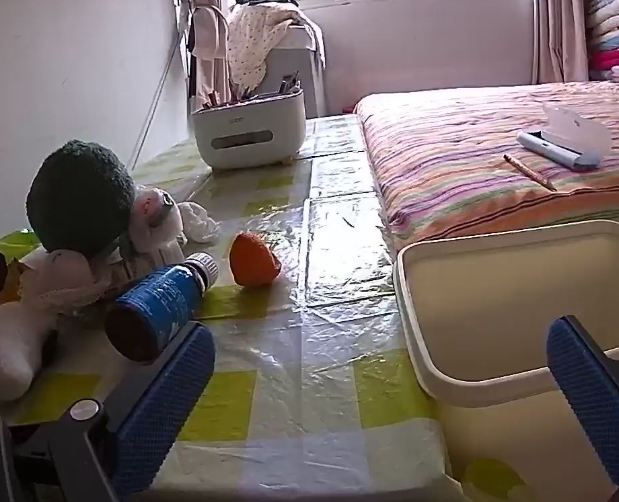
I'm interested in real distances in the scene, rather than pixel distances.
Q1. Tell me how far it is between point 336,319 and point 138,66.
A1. Around 142.6cm

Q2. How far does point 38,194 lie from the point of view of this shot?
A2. Around 30.4cm

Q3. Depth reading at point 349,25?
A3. Around 253.2cm

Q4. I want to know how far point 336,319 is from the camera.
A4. Around 27.6cm

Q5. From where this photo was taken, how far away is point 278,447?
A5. Around 18.5cm

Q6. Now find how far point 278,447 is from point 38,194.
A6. Around 28.7cm

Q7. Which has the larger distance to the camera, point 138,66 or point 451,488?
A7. Point 138,66

